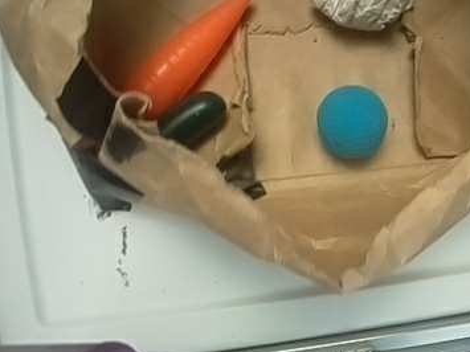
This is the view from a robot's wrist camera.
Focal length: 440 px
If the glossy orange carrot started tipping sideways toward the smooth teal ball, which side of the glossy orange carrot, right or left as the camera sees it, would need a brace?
right
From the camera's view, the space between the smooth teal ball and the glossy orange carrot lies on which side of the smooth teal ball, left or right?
left
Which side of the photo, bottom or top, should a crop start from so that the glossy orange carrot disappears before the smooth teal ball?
top
